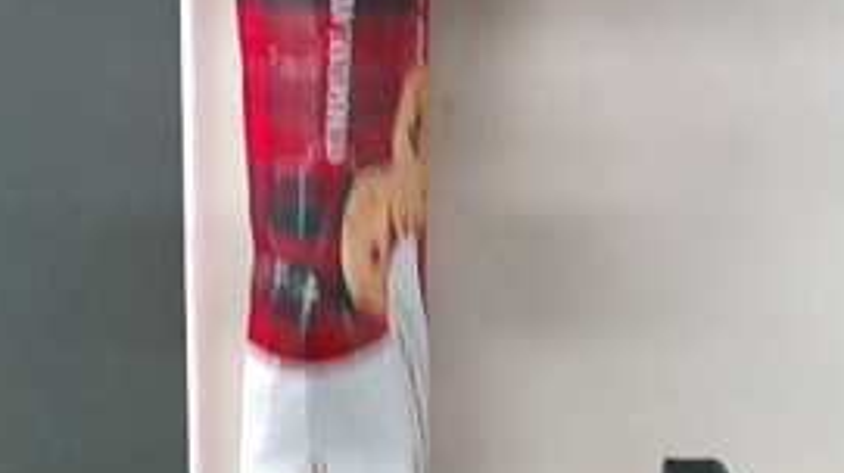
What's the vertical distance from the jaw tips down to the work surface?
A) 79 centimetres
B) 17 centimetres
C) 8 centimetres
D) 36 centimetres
B)
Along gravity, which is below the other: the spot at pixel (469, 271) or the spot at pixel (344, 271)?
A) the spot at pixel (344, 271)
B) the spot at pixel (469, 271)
B)
